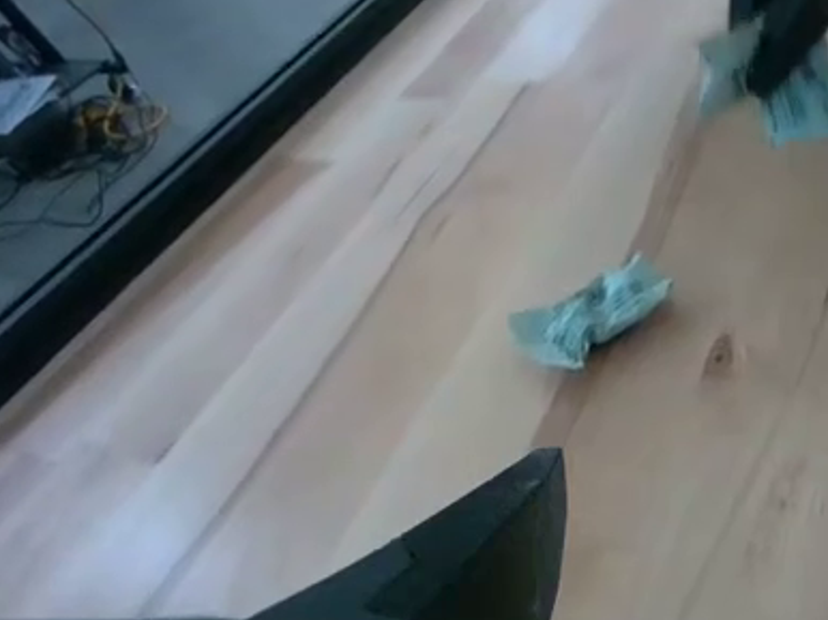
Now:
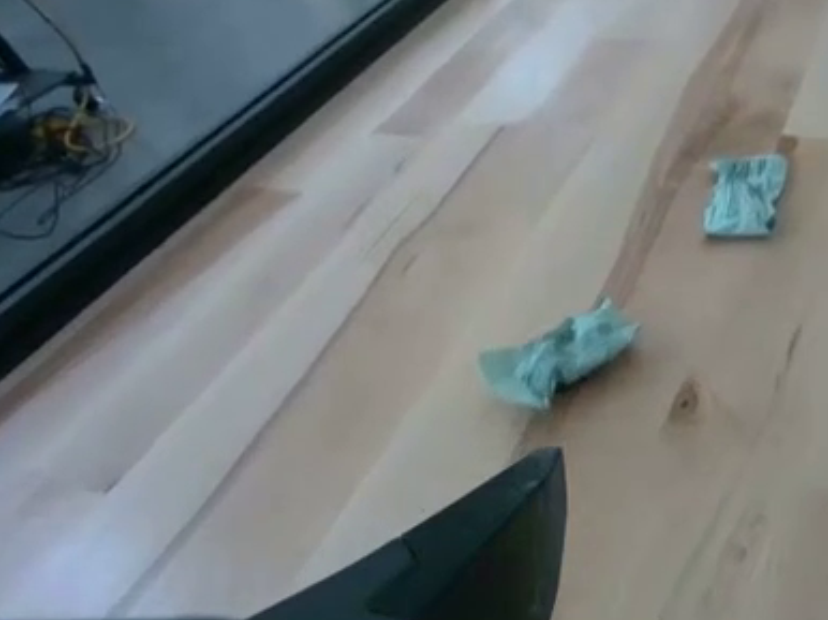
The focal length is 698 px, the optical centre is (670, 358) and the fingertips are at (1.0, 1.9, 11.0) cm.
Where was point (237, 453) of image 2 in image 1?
[279, 422]
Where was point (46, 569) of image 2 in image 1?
[102, 537]
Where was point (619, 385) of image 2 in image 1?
[653, 341]
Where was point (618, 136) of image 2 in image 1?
[644, 87]
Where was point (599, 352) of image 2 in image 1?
[631, 312]
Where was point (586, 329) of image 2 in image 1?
[617, 287]
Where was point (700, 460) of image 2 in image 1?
[736, 413]
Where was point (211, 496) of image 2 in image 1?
[256, 465]
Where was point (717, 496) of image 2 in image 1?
[755, 449]
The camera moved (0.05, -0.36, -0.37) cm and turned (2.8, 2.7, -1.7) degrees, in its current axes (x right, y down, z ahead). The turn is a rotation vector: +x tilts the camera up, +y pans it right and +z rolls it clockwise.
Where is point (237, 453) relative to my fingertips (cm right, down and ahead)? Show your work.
Same point in image 1: (279, 422)
Lens distortion: small
Corrected for the turn = (279, 422) rotated by (-2.8, -2.7, 1.7) degrees = (230, 446)
Shift in x = 230 - 237 = -7 px, too small to triangulate
Depth ≈ 23.2 cm
Right of the camera ≈ -14.6 cm
Down from the camera ≈ 3.2 cm
From the fingertips = (right, down, depth) - fingertips = (-14.6, 3.2, 23.2) - (1.0, 1.9, 11.0) = (-15.6, 1.3, 12.2) cm
Would the fingertips close on that exact spot? no
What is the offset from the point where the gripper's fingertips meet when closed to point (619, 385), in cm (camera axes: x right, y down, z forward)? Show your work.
Same point in image 1: (653, 341)
Lens distortion: small, but the shift is too small to rely on once the turn is undone
Depth ≈ 22.9 cm
Right of the camera = (x - centre x) * depth / focal length = (619 - 670) * 22.9 / 698 = -1.7 cm
Down from the camera = (y - centre y) * depth / focal length = (385 - 358) * 22.9 / 698 = 0.9 cm
From the fingertips = (right, down, depth) - fingertips = (-1.7, 0.9, 22.9) - (1.0, 1.9, 11.0) = (-2.7, -1.0, 11.9) cm
Would the fingertips close on that exact spot? no
